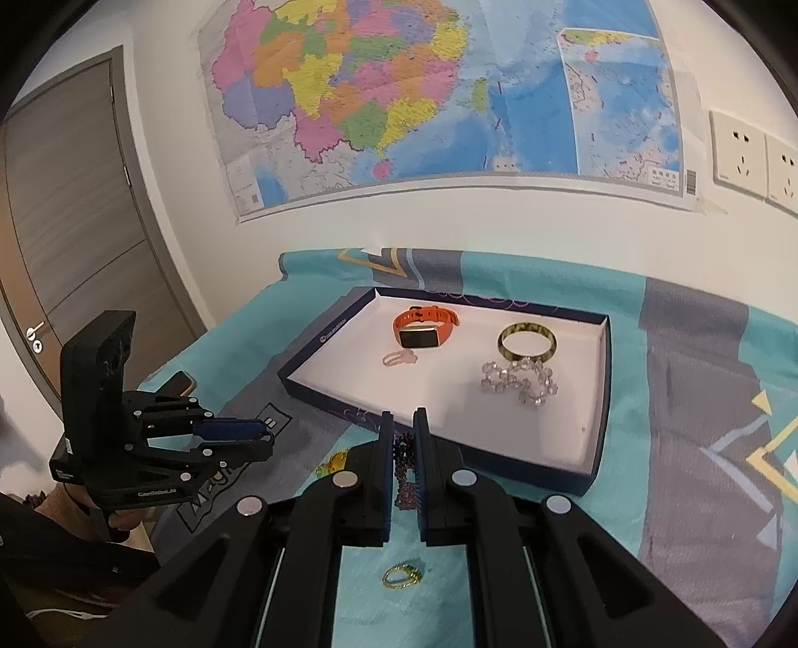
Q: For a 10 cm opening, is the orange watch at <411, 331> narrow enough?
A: yep
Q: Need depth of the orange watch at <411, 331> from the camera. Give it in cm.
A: 32.0 cm
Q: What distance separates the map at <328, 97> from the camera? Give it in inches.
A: 14.2 in
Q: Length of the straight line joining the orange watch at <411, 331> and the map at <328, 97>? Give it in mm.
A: 403 mm
